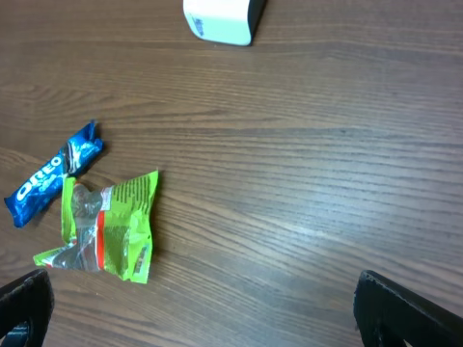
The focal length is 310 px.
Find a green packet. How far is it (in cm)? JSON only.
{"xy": [104, 215], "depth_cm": 37.7}
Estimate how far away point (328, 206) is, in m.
0.340
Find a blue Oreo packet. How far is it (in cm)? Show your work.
Pixel: (32, 197)
Endpoints: (12, 214), (96, 136)
Span in pixels = sqrt((96 - 12)^2 + (214 - 136)^2) = 115 px
Actual span ≈ 17.3 cm
Distance = focal length * actual span / span in pixels = 310 * 17.3 / 115 = 46.6 cm
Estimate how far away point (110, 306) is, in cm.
42.0
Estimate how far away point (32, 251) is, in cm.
49.1
